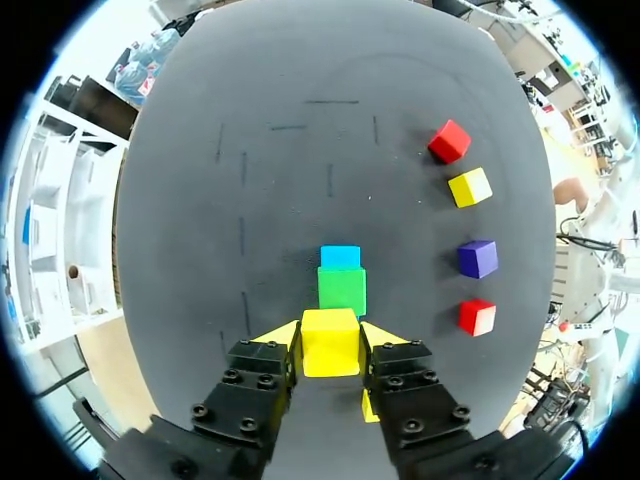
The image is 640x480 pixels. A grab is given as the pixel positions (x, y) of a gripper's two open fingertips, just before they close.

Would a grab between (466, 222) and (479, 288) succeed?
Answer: Yes

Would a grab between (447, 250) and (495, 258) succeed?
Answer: Yes

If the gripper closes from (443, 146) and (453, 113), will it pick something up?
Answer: No

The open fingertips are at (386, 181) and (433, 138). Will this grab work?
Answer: No

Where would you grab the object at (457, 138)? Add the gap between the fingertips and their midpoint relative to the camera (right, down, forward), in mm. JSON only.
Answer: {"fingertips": [[426, 128], [462, 163]], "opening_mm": 54, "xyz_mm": [122, -104, 181]}

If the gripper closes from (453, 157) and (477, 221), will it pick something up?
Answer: No

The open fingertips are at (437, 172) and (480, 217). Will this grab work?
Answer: Yes

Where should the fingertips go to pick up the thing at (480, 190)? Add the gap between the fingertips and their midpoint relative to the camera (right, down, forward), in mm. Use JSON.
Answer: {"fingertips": [[462, 217], [467, 164]], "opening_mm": 61, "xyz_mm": [142, -57, 182]}

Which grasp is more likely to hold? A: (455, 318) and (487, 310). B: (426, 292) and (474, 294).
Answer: A

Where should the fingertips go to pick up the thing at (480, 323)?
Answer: [[460, 345], [473, 283]]

